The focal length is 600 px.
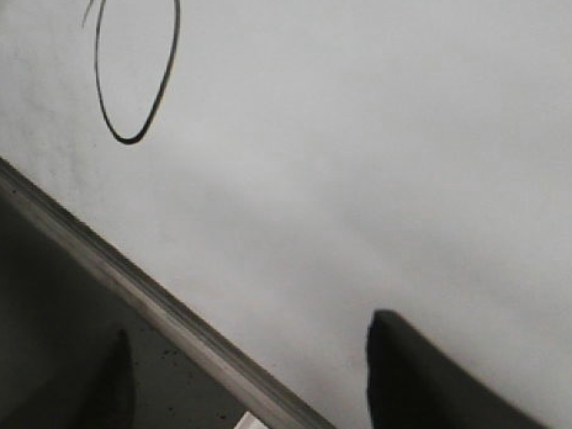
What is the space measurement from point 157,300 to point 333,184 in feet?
0.353

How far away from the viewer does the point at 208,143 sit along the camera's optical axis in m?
0.233

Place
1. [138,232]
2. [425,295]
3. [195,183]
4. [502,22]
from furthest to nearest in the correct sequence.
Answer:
[138,232], [195,183], [425,295], [502,22]

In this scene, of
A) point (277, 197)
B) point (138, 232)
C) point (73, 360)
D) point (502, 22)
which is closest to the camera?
point (73, 360)

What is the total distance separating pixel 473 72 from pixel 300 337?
115 mm

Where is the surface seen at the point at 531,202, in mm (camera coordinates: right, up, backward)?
(69, 3, -175)

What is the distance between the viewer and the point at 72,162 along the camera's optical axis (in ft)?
0.920

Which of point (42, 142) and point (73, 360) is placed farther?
point (42, 142)

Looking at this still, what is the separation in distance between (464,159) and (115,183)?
15.5 cm

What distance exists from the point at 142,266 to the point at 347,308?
0.102m

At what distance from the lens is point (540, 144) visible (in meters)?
0.170

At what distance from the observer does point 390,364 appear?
0.103m

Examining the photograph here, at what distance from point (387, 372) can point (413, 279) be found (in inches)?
3.88

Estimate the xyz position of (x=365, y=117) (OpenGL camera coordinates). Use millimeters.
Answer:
(25, 31, -195)

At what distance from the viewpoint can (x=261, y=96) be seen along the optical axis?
214 millimetres

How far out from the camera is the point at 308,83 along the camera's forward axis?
20.3 cm

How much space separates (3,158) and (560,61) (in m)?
0.265

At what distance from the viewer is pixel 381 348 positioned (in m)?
0.108

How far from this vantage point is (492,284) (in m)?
0.187

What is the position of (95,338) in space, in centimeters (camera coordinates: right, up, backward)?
(-3.2, -2.1, -10.0)

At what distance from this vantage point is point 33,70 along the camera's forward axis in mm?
279

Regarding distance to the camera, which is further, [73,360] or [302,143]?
[302,143]

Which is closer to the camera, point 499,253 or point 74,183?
point 499,253
